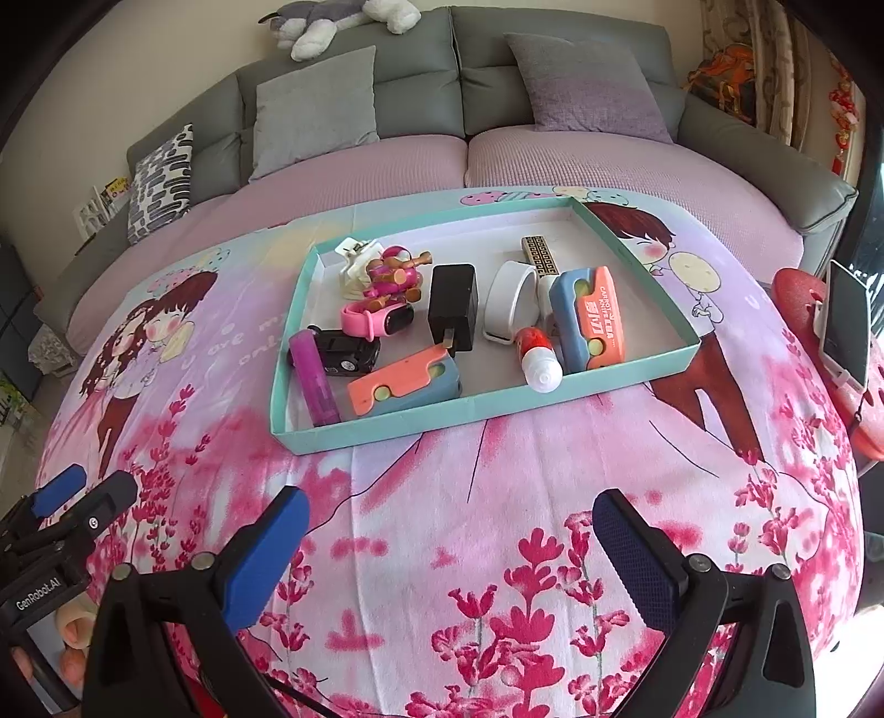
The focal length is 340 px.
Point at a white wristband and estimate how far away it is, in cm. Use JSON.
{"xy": [511, 307], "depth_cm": 21.0}
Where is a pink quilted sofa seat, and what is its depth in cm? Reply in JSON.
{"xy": [421, 163], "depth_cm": 56.5}
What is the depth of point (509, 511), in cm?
17.2
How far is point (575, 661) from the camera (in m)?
0.116
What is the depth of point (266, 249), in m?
0.406
